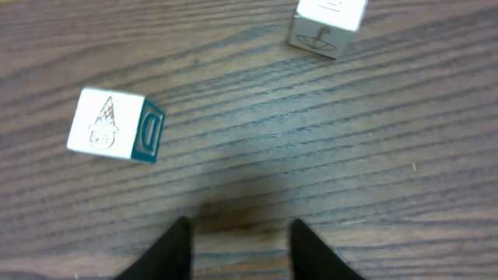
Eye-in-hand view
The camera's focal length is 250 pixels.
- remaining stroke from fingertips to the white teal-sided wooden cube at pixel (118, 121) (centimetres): 3.5
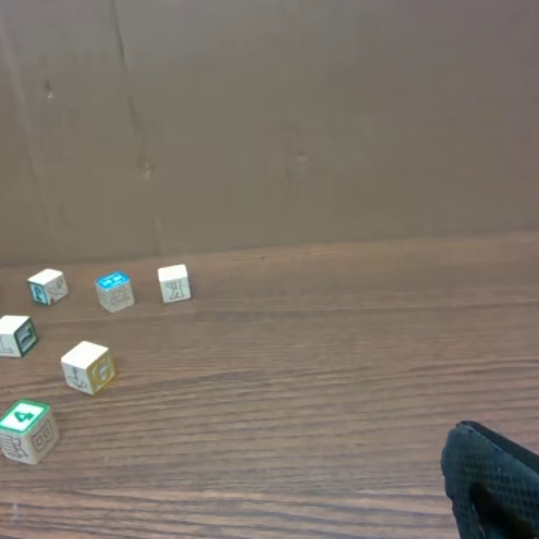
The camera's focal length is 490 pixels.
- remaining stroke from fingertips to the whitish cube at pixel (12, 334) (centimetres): 31.7
